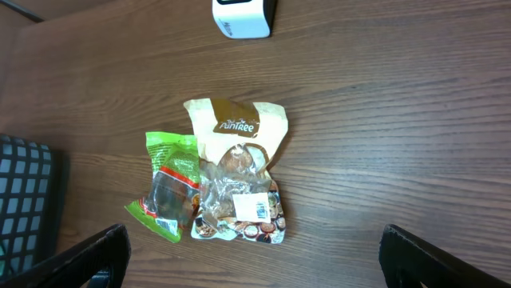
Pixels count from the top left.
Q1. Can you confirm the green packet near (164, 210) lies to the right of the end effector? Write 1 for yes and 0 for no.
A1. 0

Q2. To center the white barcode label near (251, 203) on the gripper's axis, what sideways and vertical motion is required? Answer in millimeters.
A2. left: 4 / down: 150

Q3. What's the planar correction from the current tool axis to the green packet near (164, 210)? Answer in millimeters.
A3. left: 134 / down: 179

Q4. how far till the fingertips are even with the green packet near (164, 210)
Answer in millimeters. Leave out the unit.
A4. 234

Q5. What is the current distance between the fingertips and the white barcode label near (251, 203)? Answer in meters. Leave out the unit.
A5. 0.26

